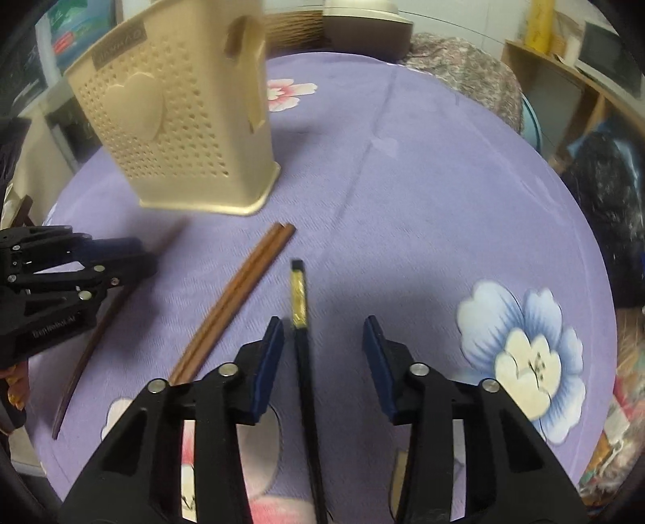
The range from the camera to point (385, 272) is 5.7 in.
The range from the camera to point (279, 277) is 5.7 in.
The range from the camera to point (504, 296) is 5.2 in.
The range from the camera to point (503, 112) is 18.3 in.
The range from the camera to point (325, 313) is 5.2 in.
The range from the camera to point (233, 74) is 3.6 in.
